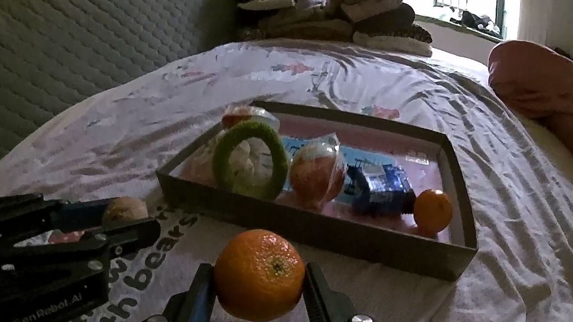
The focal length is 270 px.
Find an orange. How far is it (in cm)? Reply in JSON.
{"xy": [259, 271], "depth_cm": 10.1}
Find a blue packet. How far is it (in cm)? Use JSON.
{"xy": [381, 188], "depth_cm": 22.0}
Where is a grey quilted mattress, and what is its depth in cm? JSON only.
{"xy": [69, 27], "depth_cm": 51.6}
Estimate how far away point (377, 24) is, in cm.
93.1
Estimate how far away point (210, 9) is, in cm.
103.0
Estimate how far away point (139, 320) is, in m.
0.17
